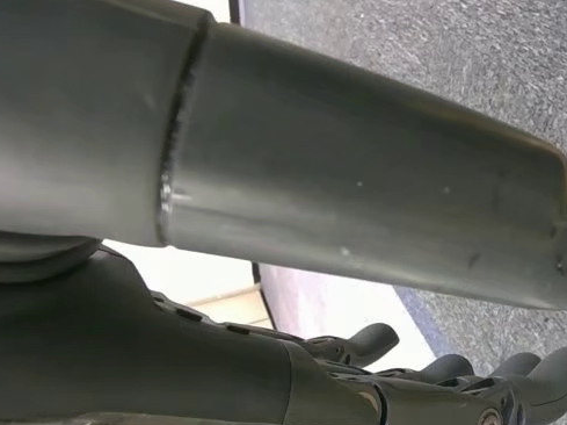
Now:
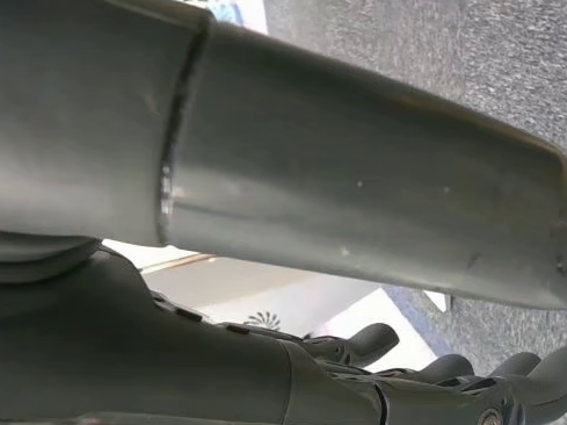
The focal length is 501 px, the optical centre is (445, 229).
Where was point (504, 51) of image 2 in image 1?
out of view
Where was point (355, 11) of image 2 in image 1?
out of view
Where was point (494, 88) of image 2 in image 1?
[466, 5]
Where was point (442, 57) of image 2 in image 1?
out of view
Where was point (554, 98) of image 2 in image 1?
[522, 28]
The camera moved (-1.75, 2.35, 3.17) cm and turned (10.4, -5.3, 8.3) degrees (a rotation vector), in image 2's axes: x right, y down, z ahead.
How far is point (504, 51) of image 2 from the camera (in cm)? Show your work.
In image 1: out of view, so can't triangulate
Depth by eye ≈ 110.5 cm
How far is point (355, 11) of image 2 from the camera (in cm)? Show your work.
In image 1: out of view, so can't triangulate
Depth by eye ≈ 181.8 cm
